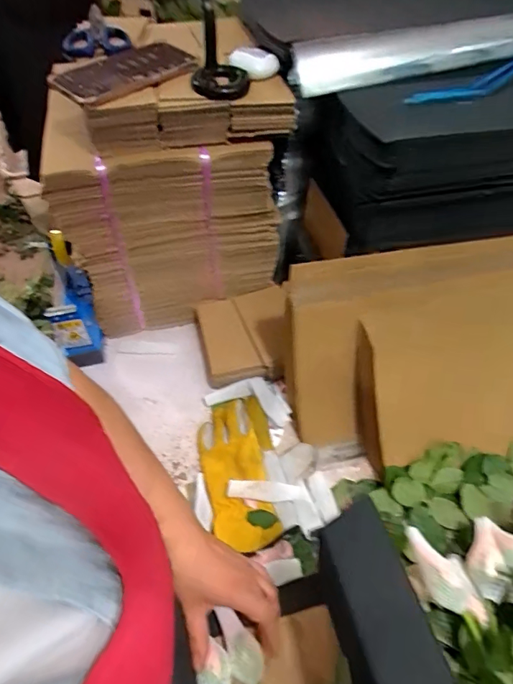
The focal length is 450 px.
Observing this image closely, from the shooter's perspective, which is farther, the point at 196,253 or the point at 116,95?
the point at 196,253

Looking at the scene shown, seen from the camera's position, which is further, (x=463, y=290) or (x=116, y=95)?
(x=463, y=290)

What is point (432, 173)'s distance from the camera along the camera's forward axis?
479 millimetres

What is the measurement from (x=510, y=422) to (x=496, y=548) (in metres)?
0.184

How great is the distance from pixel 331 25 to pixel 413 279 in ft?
1.177

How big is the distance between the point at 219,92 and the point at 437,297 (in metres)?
0.353

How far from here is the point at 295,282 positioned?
0.530 m

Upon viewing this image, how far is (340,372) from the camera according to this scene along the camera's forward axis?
58.0cm

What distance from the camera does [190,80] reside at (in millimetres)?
510

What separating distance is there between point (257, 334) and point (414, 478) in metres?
0.299

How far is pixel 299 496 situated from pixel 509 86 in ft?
1.870

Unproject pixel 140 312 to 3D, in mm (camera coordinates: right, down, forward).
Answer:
(-187, -48, 721)

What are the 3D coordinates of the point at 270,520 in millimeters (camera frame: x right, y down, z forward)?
(17, 216, 542)

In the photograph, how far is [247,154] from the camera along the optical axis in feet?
1.861

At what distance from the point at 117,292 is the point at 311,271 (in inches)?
12.47

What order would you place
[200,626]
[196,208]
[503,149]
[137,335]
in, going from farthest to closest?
[137,335] > [196,208] > [503,149] > [200,626]

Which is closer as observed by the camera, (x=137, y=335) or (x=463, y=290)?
(x=463, y=290)

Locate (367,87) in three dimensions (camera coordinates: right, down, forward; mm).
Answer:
(138, -316, 555)

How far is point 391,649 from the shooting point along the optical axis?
0.291 m

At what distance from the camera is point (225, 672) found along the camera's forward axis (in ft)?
1.346

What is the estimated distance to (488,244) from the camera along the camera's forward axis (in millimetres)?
577

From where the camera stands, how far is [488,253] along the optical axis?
0.584 metres

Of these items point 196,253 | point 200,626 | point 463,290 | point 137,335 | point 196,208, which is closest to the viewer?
point 200,626
